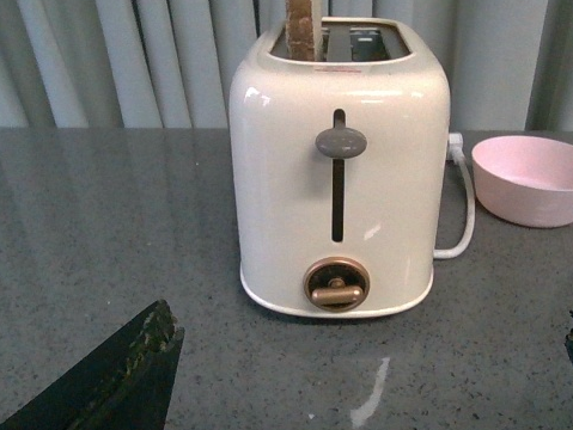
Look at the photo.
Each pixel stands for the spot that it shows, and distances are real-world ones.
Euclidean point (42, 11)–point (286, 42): 40.2 cm
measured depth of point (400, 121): 23.4 cm
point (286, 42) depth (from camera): 31.6 cm
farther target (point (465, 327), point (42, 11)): Point (42, 11)
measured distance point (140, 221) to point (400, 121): 27.9 cm
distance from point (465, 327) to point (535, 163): 24.4 cm
